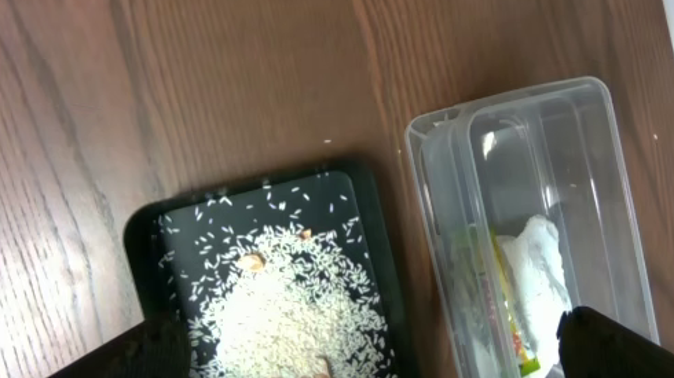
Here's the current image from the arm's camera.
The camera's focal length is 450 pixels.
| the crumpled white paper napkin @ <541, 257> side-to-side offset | 6 inches to the right. |
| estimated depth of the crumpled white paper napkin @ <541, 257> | 16 inches. |
